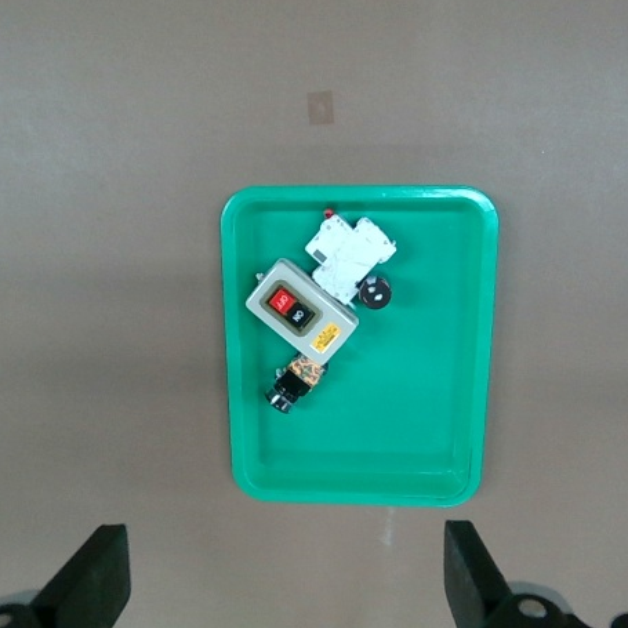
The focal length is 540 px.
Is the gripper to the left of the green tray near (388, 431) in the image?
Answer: Yep
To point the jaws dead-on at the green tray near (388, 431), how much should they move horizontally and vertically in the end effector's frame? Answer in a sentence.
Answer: In the end effector's frame, pointing the fingers straight at the green tray near (388, 431) calls for a shift of 0.080 metres to the right and 0.084 metres down.
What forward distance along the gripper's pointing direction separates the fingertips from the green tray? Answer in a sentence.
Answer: Depth-wise, along the approach, the green tray lies in front of the fingers by 0.411 metres.
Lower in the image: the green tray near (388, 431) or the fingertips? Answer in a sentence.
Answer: The fingertips are lower in the image.
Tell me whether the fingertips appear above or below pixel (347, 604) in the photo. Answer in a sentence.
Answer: In the photo, the fingertips are above pixel (347, 604).
